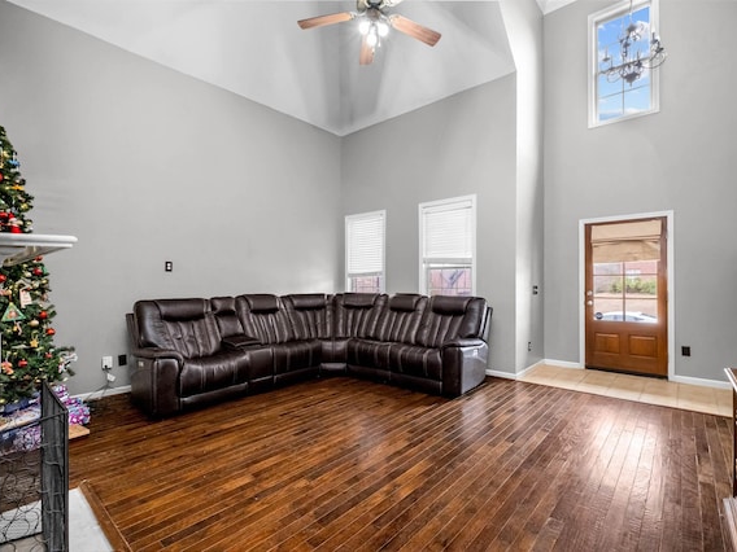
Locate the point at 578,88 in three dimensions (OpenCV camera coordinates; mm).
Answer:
(2998, -2678, 5089)

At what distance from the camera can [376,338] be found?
5011mm

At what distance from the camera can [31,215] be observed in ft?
12.0

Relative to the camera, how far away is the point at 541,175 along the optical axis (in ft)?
17.5

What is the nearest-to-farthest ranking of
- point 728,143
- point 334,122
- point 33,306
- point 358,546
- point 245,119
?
point 358,546 < point 33,306 < point 728,143 < point 245,119 < point 334,122

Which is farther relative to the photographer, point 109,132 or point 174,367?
point 109,132

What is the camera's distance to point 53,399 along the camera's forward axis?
1.59m

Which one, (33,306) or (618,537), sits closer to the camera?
(618,537)

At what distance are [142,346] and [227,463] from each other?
186 centimetres

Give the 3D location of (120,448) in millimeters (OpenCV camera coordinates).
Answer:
(-1897, 1326, 2847)

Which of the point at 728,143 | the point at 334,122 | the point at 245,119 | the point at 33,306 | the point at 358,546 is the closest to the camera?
the point at 358,546

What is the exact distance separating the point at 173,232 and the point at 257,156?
171 cm

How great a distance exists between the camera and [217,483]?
233cm

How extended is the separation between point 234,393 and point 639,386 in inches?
182

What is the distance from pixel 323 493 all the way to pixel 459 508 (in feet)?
2.64

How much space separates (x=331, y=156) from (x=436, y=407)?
4787 millimetres

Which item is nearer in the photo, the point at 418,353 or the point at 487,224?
the point at 418,353

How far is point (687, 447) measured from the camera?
2678 mm

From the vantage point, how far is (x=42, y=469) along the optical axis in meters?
1.73

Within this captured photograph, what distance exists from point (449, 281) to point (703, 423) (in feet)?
10.2

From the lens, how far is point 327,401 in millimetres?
3872

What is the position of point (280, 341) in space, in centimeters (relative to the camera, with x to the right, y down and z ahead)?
(-115, 87, 485)

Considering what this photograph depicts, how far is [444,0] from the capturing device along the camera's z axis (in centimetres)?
448
